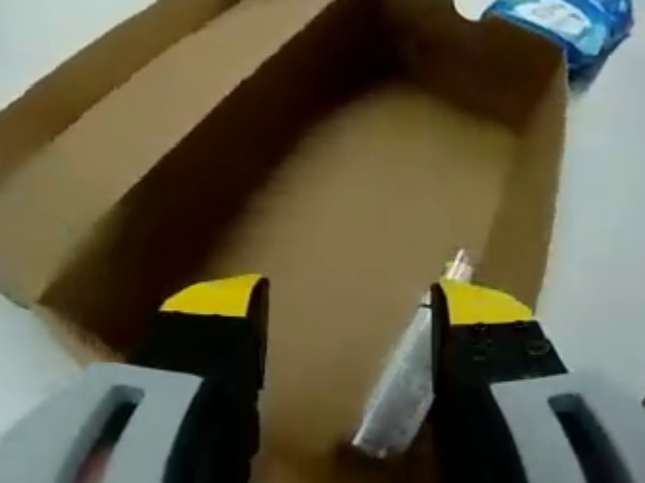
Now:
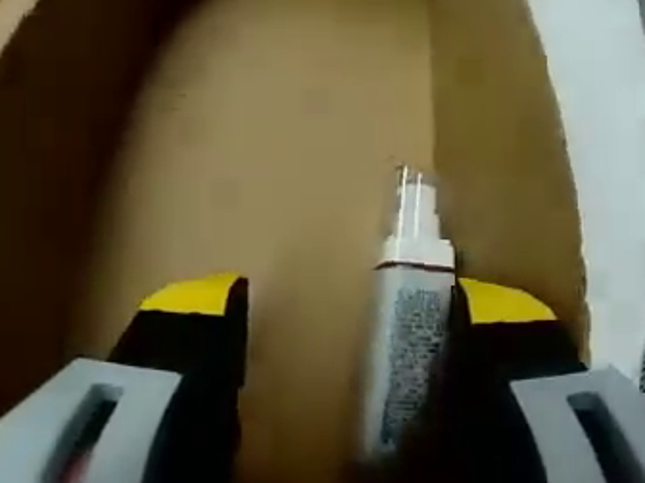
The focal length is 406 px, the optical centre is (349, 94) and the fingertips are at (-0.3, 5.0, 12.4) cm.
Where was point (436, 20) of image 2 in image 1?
[514, 156]
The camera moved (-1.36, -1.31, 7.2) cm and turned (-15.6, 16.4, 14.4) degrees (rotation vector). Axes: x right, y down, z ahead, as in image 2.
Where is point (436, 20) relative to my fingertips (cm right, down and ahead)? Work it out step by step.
Same point in image 1: (514, 156)
Lens distortion: too large to triangulate
Estimated depth ≈ 22.2 cm
Right of the camera ≈ 4.9 cm
Down from the camera ≈ -4.2 cm
Offset = (right, down, depth) − fingertips = (4.9, -4.2, 22.2) − (-0.3, 5.0, 12.4) = (5.2, -9.2, 9.8) cm
Is that point where the fingertips would close? no
